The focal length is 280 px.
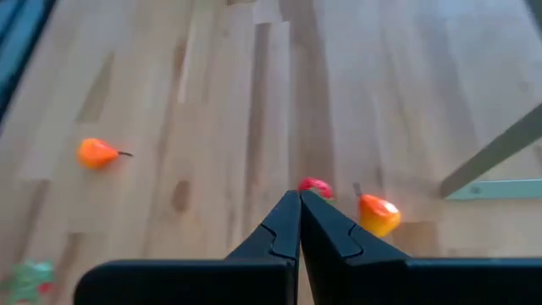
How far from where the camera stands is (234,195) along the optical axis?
0.262m

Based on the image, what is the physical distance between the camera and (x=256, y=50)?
0.330m

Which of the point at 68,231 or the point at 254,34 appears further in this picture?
the point at 254,34

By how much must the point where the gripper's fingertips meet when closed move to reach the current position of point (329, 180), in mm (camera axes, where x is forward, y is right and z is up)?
(147, 39, -8)

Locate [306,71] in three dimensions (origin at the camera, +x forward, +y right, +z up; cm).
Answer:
(30.9, 3.3, 9.1)

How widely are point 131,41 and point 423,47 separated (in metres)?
0.364

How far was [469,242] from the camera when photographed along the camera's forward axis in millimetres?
222

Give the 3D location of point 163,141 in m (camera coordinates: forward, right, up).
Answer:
(0.296, -0.122, 0.011)

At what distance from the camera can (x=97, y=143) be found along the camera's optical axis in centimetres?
27.9

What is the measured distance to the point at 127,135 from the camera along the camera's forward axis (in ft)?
0.999

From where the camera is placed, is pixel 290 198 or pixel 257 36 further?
pixel 257 36

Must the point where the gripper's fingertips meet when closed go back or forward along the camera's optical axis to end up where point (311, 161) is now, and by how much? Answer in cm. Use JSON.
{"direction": "forward", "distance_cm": 15.7}

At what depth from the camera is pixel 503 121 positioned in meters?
0.257

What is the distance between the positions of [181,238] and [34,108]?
0.877ft

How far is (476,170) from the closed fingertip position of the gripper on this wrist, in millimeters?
151

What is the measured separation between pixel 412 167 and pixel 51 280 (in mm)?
348

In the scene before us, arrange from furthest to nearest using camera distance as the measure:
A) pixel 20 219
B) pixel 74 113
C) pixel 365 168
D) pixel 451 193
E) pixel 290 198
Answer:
pixel 74 113 → pixel 20 219 → pixel 365 168 → pixel 451 193 → pixel 290 198

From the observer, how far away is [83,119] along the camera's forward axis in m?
0.322

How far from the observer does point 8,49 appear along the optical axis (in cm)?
38.1

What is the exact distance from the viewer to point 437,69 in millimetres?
288

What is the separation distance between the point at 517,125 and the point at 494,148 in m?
0.023

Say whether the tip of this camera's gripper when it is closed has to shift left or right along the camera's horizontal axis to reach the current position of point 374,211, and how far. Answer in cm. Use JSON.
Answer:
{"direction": "right", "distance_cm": 6.7}

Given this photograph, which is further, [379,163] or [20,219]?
[20,219]

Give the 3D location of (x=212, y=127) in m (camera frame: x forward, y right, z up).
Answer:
(0.295, -0.068, 0.026)

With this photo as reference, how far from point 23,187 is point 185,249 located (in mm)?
204

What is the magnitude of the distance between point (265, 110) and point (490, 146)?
0.197 m

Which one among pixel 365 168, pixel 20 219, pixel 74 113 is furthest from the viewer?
pixel 74 113
